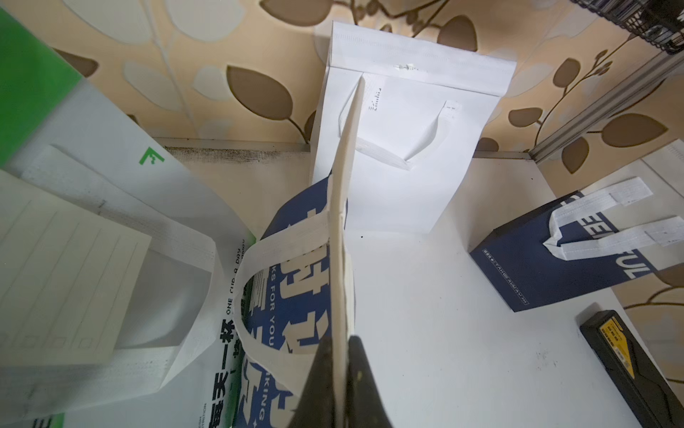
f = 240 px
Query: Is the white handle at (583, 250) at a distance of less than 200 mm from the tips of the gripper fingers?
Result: Nope.
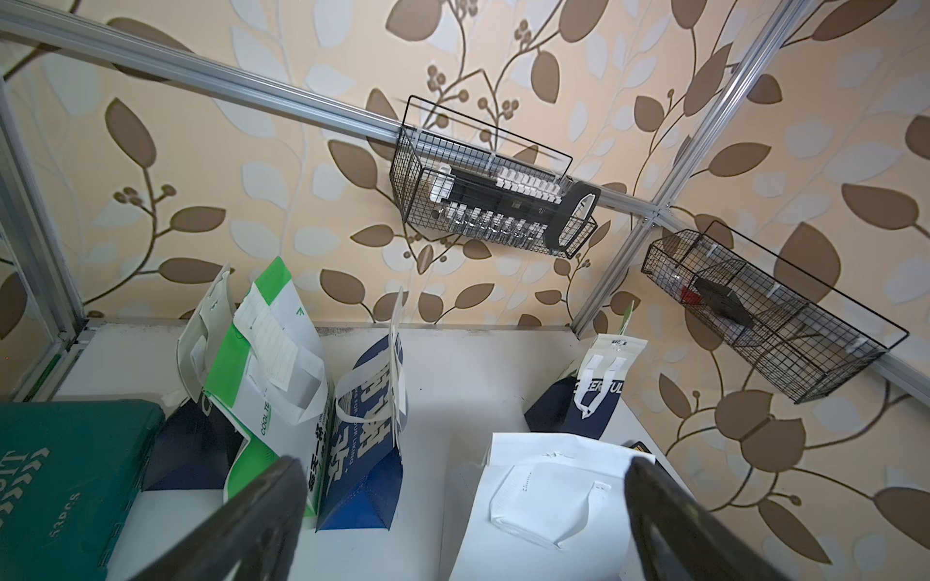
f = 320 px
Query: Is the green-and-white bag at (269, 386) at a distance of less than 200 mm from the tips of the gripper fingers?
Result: Nope.
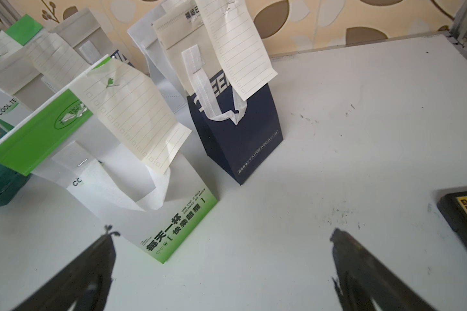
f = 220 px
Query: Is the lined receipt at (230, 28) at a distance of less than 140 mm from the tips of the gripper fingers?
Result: Nope.
